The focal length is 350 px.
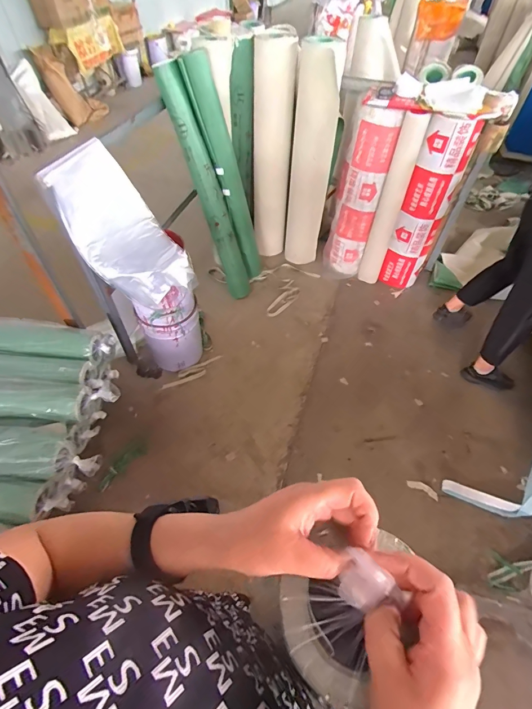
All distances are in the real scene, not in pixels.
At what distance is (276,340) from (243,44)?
142.2 cm

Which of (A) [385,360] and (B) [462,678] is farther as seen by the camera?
(A) [385,360]

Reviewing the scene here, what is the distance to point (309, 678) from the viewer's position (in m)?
0.251

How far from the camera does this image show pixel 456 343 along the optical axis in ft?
6.748

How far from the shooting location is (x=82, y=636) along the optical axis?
8.65 inches

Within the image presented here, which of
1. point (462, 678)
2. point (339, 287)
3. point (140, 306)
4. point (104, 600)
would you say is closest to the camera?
point (462, 678)

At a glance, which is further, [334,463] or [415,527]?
[334,463]

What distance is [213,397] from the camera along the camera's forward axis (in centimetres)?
176.7

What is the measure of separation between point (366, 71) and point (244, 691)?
289.6 cm

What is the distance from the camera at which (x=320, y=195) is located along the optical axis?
2.159m

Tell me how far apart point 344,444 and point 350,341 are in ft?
2.013

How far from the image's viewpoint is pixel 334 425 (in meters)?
1.733

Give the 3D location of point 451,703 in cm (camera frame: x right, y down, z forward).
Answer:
(11.0, 20.6, 20.5)

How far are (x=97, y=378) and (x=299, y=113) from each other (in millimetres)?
1677

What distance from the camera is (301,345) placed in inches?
77.93

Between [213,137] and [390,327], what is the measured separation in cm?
140.9

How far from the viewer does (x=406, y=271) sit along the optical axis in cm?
225.5

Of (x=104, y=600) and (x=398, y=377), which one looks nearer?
(x=104, y=600)

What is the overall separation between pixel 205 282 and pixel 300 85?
1.122 meters

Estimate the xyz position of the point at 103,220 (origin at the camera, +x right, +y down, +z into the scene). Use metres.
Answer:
(-0.590, -0.486, 1.257)

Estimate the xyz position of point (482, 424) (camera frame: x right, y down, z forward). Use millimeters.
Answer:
(1102, 358, 1767)

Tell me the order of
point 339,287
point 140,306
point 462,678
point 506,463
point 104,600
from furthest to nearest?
point 339,287
point 506,463
point 140,306
point 104,600
point 462,678

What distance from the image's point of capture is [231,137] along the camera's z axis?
1.841m
